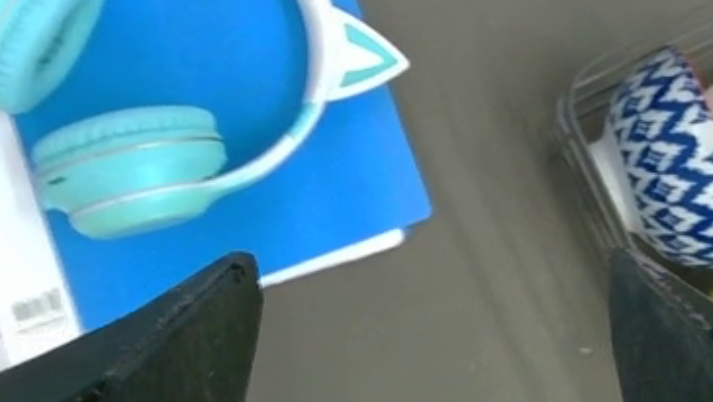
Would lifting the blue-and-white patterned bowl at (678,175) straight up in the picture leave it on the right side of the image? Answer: yes
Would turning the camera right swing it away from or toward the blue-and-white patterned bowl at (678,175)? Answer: toward
